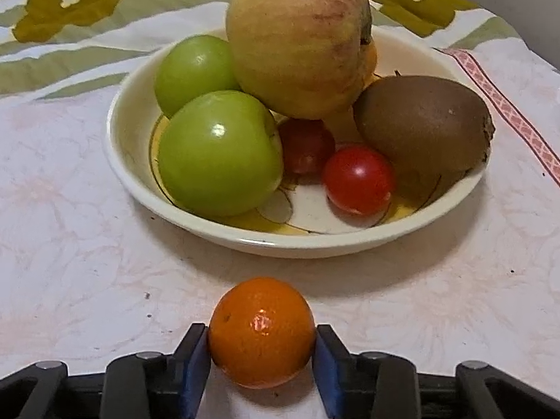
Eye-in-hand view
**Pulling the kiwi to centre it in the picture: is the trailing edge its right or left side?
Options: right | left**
right

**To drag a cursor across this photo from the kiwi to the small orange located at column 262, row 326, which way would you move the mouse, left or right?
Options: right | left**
left

